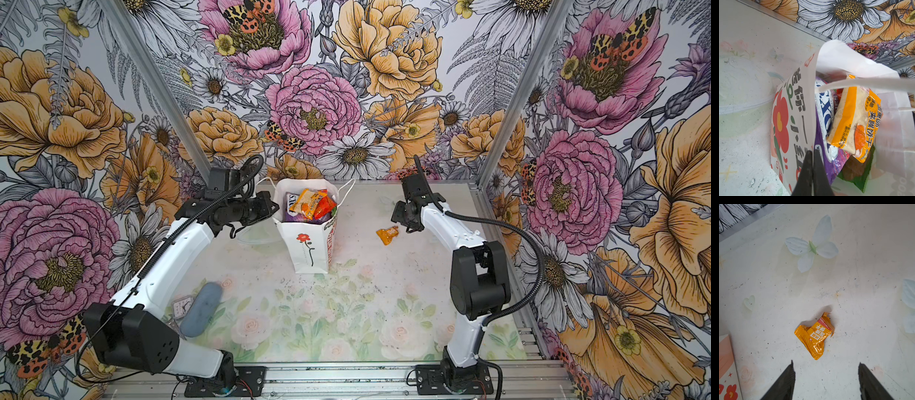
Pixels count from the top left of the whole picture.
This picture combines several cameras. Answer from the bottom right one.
[request] In the approach direction, what's the distance between the fingertips and the small orange packet located at <814, 336>? (Unit: cm) Format: JSON
[reply] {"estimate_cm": 9.4}
[request] I need to line up with the small orange packet located at <814, 336>. How far sideways? (Unit: cm) Format: JSON Count right as positive.
[reply] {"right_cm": -1.9}
